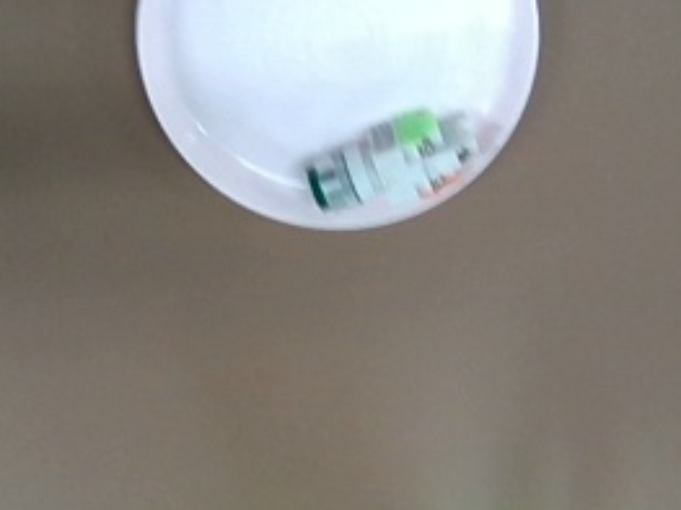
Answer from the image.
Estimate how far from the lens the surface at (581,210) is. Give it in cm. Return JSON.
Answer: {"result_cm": 53.7}
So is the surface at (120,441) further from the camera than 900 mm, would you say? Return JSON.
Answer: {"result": false}
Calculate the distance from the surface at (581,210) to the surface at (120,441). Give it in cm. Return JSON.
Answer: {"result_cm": 30.3}
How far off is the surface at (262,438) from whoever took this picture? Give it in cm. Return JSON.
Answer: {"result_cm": 60.8}
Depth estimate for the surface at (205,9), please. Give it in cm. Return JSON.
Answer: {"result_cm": 47.1}
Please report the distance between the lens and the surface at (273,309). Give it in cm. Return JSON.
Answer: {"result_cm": 56.2}
